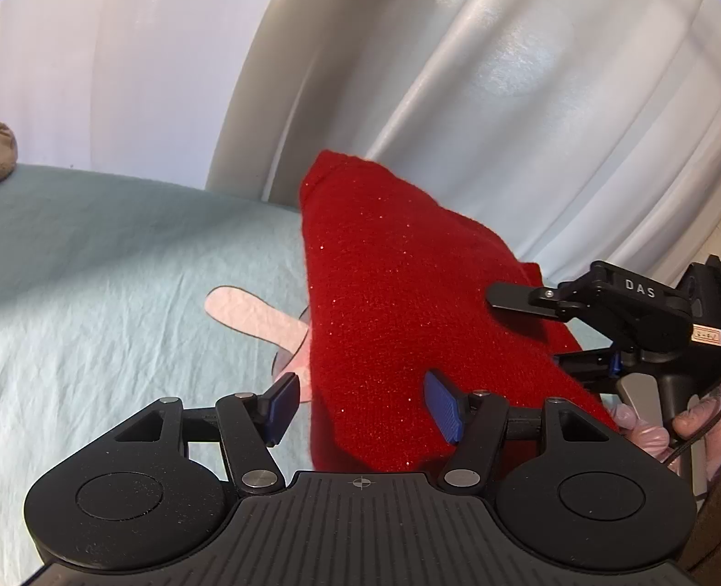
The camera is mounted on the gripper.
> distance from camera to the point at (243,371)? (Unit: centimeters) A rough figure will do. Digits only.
21
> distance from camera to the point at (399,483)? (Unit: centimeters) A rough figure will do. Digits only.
6
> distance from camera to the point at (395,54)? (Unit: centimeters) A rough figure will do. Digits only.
28
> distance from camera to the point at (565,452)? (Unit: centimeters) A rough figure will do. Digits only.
6
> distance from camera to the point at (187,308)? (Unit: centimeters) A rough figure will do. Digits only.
23
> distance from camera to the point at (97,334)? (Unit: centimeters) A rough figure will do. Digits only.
18
